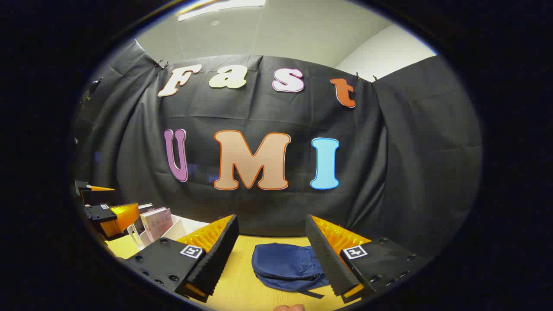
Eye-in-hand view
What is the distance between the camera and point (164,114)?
about 51.7 centimetres
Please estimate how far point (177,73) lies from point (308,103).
about 82.3 centimetres
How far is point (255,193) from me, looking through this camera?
about 63.9 centimetres
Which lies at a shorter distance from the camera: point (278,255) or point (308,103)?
point (278,255)
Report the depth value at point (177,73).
about 50.7 centimetres
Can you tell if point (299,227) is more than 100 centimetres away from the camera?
no
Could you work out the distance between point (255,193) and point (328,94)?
about 75.2 centimetres
